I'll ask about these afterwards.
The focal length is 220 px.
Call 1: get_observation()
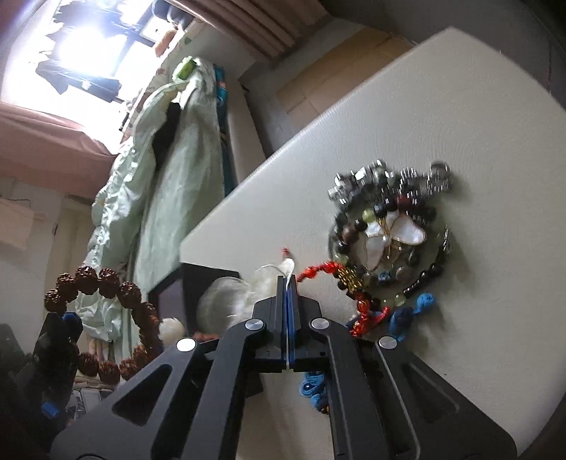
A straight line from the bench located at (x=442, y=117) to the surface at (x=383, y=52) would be 0.932 metres long.
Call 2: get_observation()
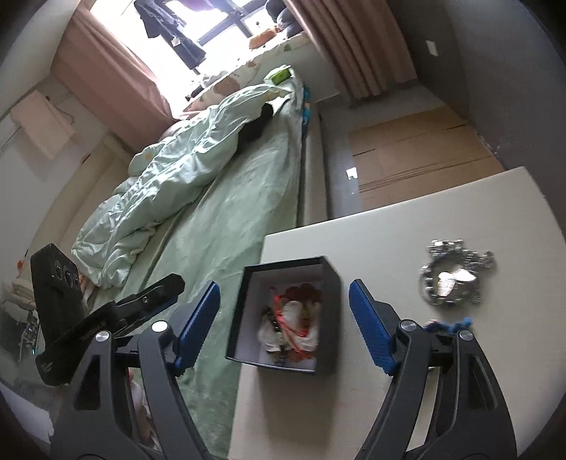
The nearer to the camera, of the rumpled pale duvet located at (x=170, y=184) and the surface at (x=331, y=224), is the surface at (x=331, y=224).
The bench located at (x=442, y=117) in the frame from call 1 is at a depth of 0.103 metres.
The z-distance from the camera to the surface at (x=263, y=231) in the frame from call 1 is 0.192 metres.
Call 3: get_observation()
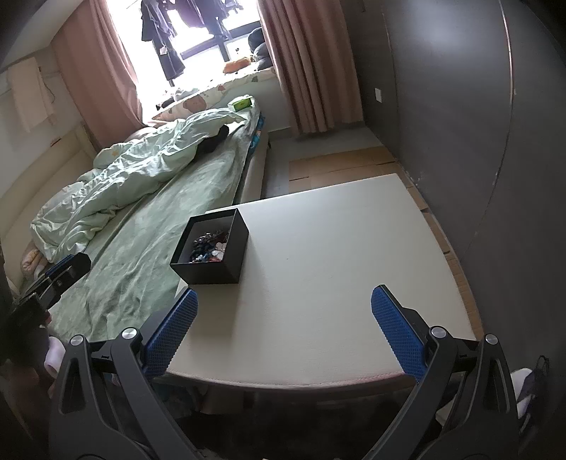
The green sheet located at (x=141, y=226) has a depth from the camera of 0.555 metres.
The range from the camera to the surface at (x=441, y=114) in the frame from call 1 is 0.103 metres.
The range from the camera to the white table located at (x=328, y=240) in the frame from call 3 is 0.346 metres.
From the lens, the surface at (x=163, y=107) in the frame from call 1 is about 0.539 metres away.
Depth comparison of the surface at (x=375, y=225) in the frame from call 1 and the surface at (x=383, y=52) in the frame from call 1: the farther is the surface at (x=383, y=52) in the frame from call 1.
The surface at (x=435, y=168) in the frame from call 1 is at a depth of 0.102 metres.
